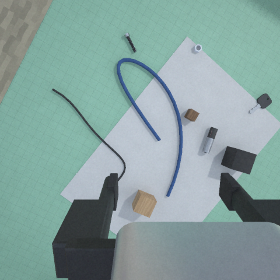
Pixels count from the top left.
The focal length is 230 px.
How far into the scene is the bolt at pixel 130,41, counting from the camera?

The range from the camera to the bolt at pixel 130,41 is 41.4 centimetres.

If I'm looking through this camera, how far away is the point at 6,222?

The point at 6,222 appears at a camera distance of 42.7 centimetres.

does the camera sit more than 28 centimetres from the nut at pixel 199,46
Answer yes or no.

Yes.

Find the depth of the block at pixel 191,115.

The block at pixel 191,115 lies at roughly 43.0 centimetres from the camera.

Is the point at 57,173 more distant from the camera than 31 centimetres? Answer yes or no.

Yes.

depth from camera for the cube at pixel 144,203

In this image, the depth of the cube at pixel 144,203 is roughly 42.1 centimetres.

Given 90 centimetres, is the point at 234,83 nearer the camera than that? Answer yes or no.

Yes.

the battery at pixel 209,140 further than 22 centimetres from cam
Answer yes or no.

Yes.

